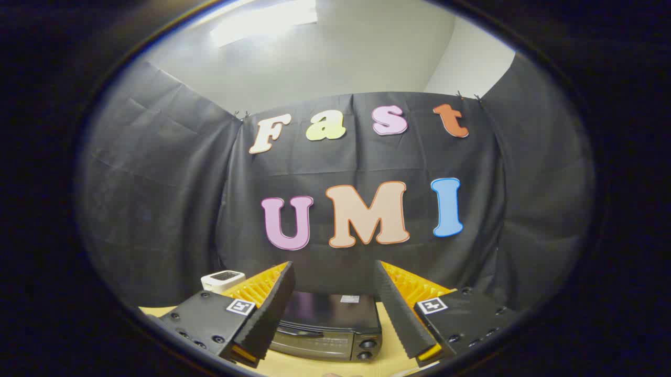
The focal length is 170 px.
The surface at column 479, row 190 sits 65.4 cm from the camera.
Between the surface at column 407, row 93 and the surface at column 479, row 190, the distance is 82.7 cm.
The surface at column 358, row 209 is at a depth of 74.4 cm.
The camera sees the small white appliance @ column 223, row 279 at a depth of 53.2 cm.
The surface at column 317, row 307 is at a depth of 47.6 cm.
